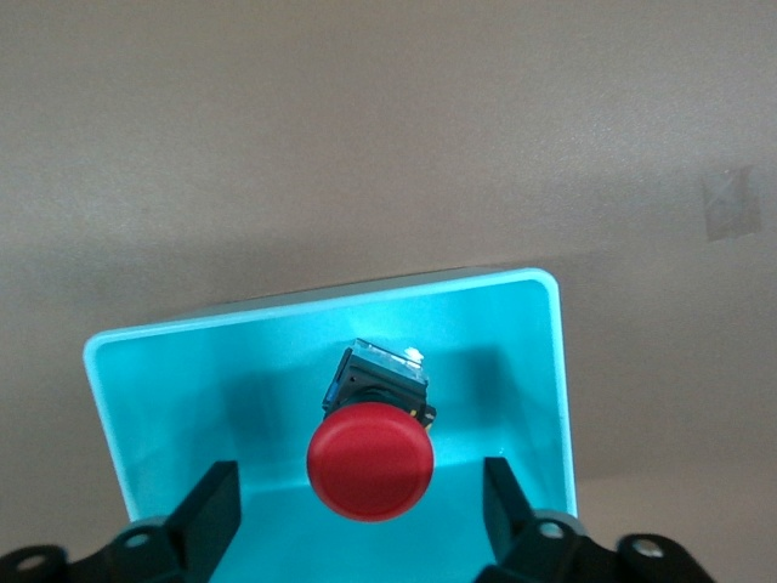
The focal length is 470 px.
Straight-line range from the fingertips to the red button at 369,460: 1.8cm.
